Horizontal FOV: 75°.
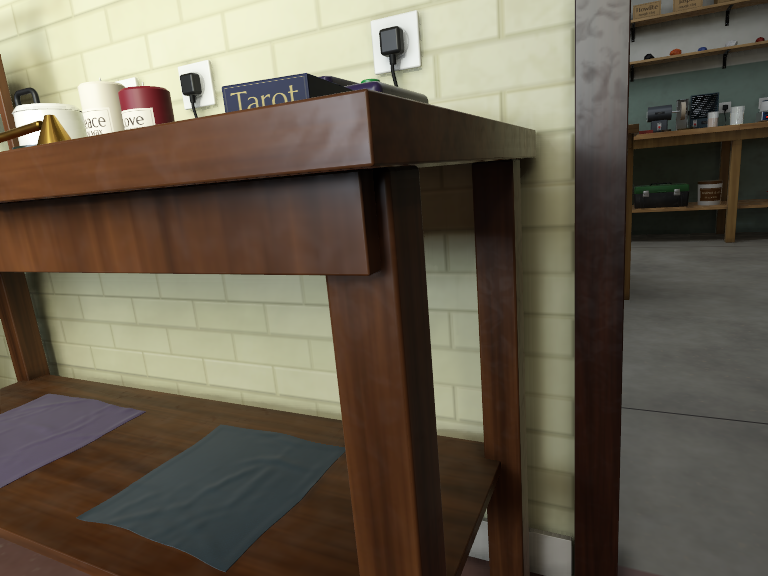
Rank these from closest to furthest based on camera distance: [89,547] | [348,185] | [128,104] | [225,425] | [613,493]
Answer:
[348,185] → [128,104] → [89,547] → [613,493] → [225,425]

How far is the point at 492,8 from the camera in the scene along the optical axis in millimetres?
745

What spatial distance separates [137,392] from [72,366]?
1.171 ft

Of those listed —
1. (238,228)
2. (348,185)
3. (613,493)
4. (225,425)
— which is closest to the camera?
(348,185)

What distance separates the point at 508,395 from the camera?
783 mm

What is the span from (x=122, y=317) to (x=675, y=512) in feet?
4.528

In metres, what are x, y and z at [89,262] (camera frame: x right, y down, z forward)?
(-0.268, -0.023, 0.451)

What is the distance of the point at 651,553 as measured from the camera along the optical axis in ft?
3.143

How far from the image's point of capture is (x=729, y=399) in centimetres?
150.7

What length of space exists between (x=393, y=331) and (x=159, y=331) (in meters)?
1.053

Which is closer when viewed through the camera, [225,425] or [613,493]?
[613,493]

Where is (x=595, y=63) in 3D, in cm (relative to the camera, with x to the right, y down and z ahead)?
(29.4, -31.2, 69.1)

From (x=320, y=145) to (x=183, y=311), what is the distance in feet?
3.348

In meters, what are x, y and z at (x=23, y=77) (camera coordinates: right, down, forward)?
(-0.891, -0.520, 1.229)

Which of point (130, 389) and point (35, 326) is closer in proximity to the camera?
point (130, 389)

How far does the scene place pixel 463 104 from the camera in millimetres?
797

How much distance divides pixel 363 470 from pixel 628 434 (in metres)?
1.215

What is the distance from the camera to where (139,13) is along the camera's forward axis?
3.375 ft

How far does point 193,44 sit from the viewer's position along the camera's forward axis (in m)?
0.990

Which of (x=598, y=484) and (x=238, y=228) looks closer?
(x=238, y=228)

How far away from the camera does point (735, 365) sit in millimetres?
1732

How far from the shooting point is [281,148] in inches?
11.38

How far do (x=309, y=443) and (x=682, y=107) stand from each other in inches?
168.14
